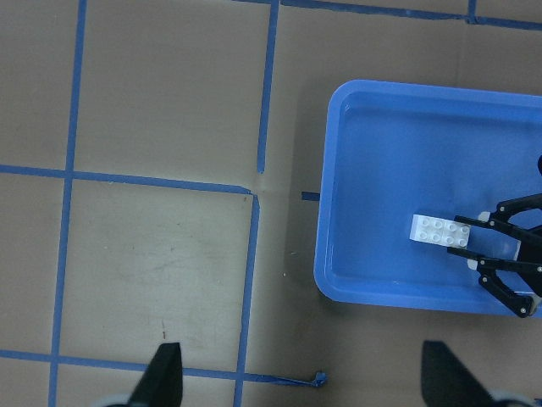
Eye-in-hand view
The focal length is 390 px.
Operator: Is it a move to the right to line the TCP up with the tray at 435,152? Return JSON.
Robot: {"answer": true}
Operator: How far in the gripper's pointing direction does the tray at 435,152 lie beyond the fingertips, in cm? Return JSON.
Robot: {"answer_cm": 34.5}
